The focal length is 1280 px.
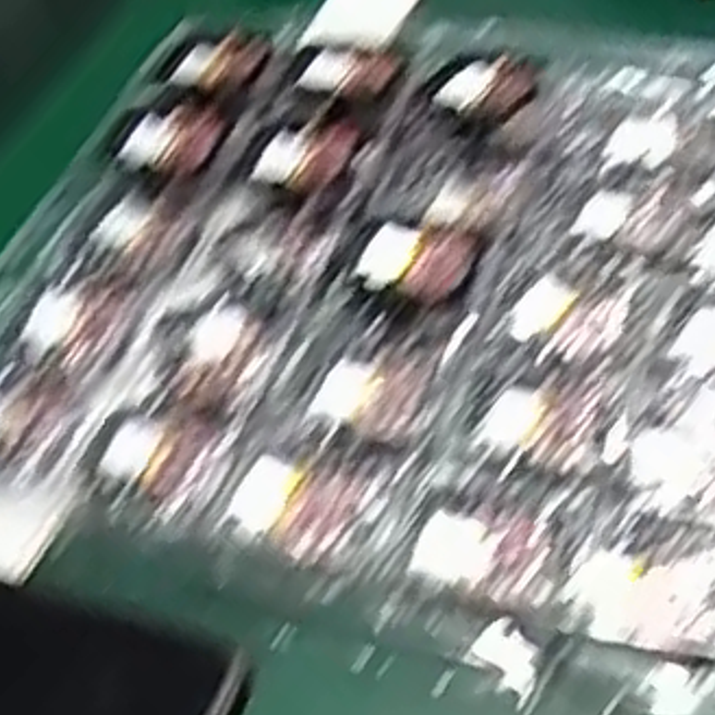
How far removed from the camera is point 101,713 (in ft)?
1.17

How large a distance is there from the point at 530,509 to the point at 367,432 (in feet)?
0.19

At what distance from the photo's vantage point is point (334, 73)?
1.700ft

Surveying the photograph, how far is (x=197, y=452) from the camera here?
399 millimetres

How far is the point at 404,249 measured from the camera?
0.44 m

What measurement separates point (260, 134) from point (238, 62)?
0.04 metres

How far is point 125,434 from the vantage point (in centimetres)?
41.6

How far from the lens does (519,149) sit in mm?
486

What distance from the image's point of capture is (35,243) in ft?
1.59

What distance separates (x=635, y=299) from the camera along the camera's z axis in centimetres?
42.7

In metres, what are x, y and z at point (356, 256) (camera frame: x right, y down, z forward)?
(0.000, -0.035, 0.447)

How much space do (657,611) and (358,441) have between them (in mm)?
103

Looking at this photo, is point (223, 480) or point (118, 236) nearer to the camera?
point (223, 480)

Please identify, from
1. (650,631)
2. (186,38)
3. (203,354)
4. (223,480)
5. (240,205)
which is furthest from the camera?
(186,38)

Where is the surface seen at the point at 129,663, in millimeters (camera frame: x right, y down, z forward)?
(-66, 88, 365)

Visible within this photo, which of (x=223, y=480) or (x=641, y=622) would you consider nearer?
(x=641, y=622)

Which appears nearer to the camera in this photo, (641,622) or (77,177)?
(641,622)

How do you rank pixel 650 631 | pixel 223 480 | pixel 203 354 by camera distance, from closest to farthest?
pixel 650 631, pixel 223 480, pixel 203 354

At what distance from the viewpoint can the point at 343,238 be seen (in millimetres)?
455

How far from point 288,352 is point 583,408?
0.10 metres

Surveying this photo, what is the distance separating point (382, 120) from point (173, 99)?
90mm

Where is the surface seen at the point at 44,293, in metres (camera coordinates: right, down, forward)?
(-0.113, -0.023, 0.469)

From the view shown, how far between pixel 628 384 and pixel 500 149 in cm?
12.5
